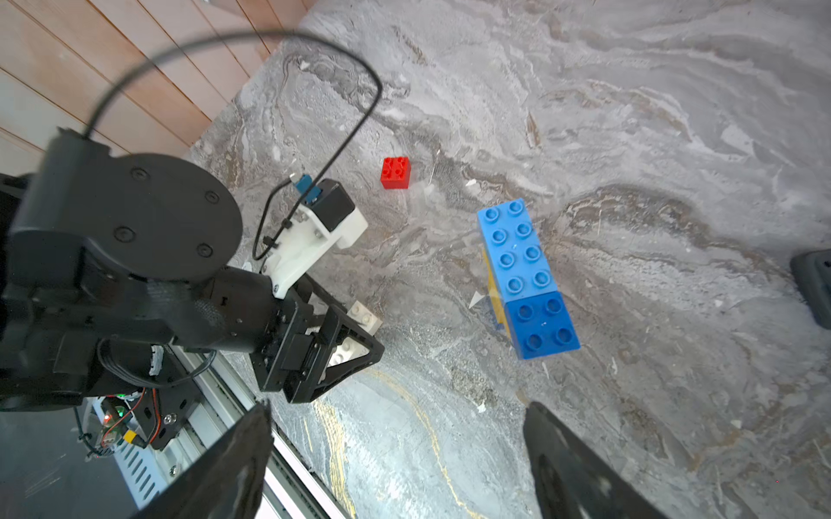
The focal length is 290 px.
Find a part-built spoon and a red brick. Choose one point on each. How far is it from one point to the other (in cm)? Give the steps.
Part-built spoon: pixel (525, 273), depth ≈ 18.5 cm
Red brick: pixel (395, 173), depth ≈ 36.0 cm
Offset in the image plane ≈ 13.6 cm
Depth offset = 36.0 - 18.5 = 17.5 cm
Straight-line distance = √(offset in the image plane² + depth offset²) = √(13.6² + 17.5²) = 22.2 cm
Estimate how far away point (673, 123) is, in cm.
31.3
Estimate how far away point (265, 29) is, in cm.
56.2
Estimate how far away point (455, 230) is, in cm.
33.8
